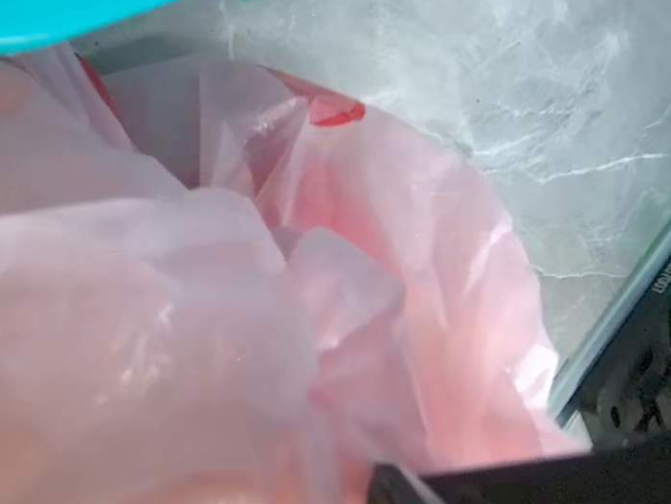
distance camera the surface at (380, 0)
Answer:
25.7 cm.
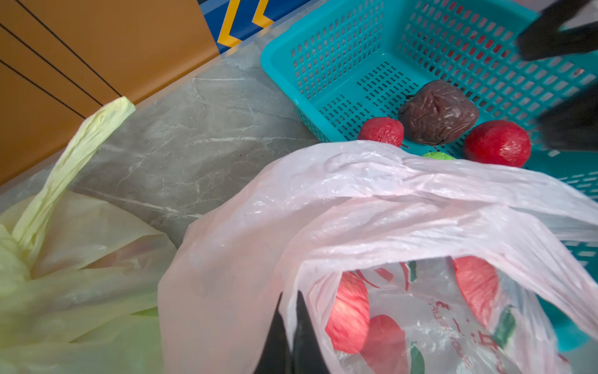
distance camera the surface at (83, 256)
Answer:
19.9 cm.
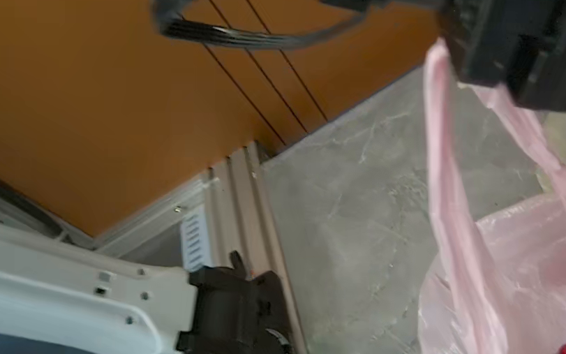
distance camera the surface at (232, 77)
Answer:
65.5 cm.
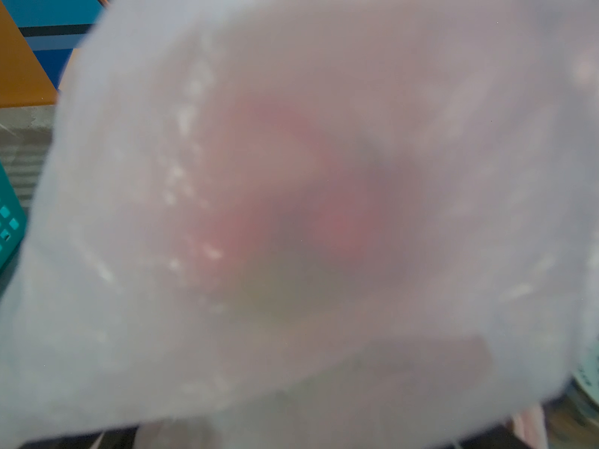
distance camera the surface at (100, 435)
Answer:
6.0 cm.
